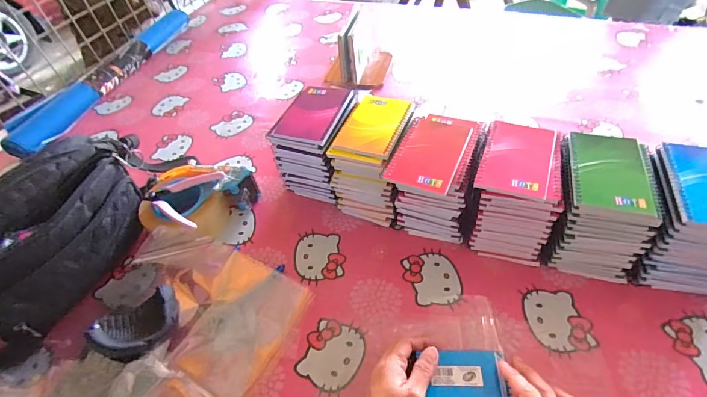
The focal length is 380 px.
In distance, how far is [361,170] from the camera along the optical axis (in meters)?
0.538

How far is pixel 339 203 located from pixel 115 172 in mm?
318

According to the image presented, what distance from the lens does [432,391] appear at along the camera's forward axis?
1.233 feet

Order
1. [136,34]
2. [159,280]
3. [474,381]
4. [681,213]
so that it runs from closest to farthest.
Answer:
[474,381] → [681,213] → [159,280] → [136,34]

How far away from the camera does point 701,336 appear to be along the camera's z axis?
445 millimetres

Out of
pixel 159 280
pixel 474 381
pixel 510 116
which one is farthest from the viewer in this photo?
pixel 510 116

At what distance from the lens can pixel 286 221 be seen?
1.994 feet

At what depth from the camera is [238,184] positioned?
592mm

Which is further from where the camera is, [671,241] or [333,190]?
[333,190]

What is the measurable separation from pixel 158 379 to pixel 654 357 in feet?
1.895

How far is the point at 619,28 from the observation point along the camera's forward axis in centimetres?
95.0

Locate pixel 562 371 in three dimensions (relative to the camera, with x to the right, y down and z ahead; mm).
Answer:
(236, 195, 431)

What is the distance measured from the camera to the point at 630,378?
0.424 m

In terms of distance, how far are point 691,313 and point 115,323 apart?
70.9 cm

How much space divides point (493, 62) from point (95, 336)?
0.903m

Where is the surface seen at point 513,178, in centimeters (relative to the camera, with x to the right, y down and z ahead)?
(19.5, -2.4, 46.4)

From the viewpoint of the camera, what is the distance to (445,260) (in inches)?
21.14

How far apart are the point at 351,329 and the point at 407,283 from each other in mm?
98

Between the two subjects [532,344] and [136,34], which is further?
[136,34]

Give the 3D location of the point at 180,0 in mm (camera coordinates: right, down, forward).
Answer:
(-531, -607, 1173)

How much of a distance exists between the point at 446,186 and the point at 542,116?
1.285ft

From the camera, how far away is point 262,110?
2.651 feet

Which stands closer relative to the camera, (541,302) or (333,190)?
(541,302)
